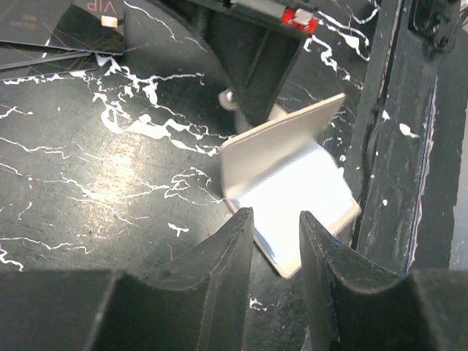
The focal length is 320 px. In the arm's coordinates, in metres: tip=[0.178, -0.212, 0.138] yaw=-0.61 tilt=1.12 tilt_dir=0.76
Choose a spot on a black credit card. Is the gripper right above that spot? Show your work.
Black credit card: at (71, 25)
Going straight down, the gripper lands at: (219, 227)
Offset right in the image ≈ -0.121 m
Offset up in the image ≈ 0.147 m
Image right, in the arm's axes = (cos(yaw), sin(yaw)) = (cos(-0.61), sin(-0.61)) = (0.820, -0.573)
Image up, in the arm's axes = (-sin(yaw), cos(yaw)) = (0.573, 0.820)
Move = offset right × image right + offset up × image up = -0.121 × (0.820, -0.573) + 0.147 × (0.573, 0.820) = (-0.015, 0.190) m
New position = tip + move = (0.178, -0.212) + (-0.015, 0.190) = (0.163, -0.022) m
Distance to move = √((-0.015)² + 0.190²) = 0.191 m
Lined up (within 0.02 m)? 0.191 ≥ 0.02, so no
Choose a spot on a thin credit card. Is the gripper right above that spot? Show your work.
Thin credit card: at (83, 63)
Going straight down, the gripper lands at: (219, 227)
Offset right in the image ≈ -0.112 m
Offset up in the image ≈ 0.123 m
Image right, in the arm's axes = (cos(yaw), sin(yaw)) = (cos(-0.61), sin(-0.61)) = (0.820, -0.573)
Image up, in the arm's axes = (-sin(yaw), cos(yaw)) = (0.573, 0.820)
Move = offset right × image right + offset up × image up = -0.112 × (0.820, -0.573) + 0.123 × (0.573, 0.820) = (-0.021, 0.165) m
New position = tip + move = (0.178, -0.212) + (-0.021, 0.165) = (0.157, -0.047) m
Distance to move = √((-0.021)² + 0.165²) = 0.166 m
Lined up (within 0.02 m)? 0.166 ≥ 0.02, so no
